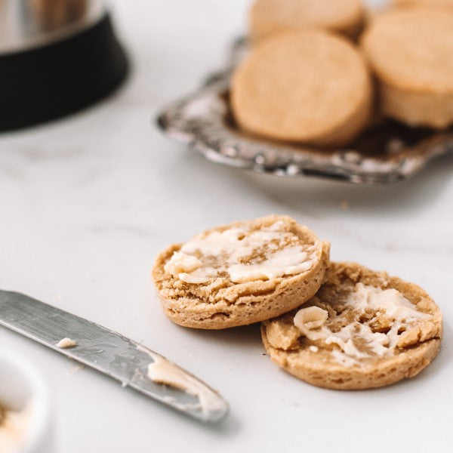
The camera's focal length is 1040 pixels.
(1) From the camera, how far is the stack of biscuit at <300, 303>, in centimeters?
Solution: 37
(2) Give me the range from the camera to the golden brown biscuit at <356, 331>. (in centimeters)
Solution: 37
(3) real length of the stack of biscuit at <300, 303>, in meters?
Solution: 0.10
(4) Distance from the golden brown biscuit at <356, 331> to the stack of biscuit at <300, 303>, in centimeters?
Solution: 2
